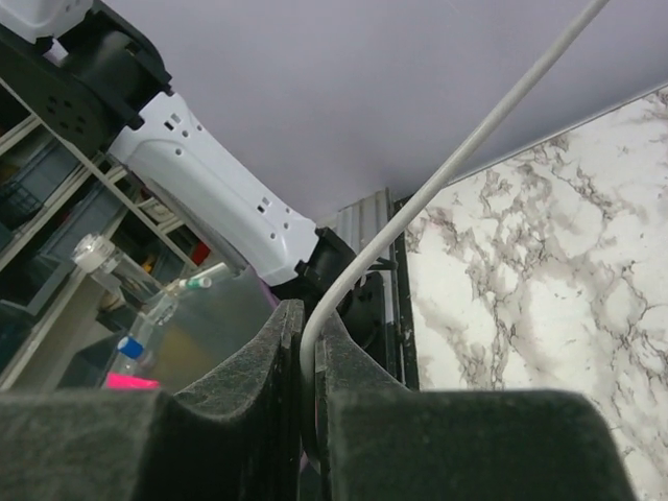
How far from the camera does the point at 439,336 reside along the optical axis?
1.578ft

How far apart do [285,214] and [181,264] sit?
2.475 m

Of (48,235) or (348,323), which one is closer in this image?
(348,323)

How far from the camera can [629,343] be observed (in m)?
0.369

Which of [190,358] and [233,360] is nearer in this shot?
[233,360]

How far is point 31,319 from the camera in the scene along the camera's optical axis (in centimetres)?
187.2

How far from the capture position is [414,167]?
71.2 centimetres

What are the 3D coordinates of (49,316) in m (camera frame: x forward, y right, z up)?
(1.923, -1.233, -0.287)

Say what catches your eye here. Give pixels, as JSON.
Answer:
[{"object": "thin cable", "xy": [467, 146]}]

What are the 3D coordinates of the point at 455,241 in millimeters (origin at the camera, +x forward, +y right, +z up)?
(570, 152, 11)

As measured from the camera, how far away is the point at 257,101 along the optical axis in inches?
25.90

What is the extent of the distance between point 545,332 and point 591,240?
0.381 ft

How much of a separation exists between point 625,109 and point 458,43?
0.223 meters

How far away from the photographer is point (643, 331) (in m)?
0.369

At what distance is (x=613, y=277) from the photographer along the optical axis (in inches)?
16.48

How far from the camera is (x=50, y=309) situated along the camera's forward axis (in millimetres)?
1943

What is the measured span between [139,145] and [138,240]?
2624 mm
